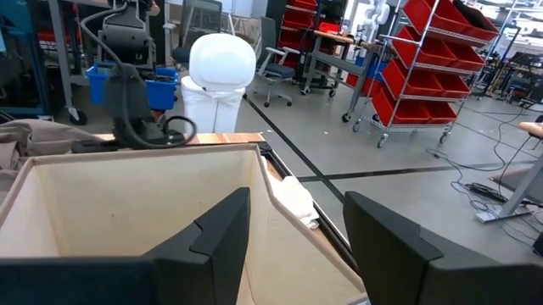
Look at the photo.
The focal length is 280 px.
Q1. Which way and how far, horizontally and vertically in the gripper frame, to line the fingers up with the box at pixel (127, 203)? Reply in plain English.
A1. Go 20.2 cm left and 13.0 cm down.

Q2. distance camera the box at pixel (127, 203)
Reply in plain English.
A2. I'd say 35.7 cm.

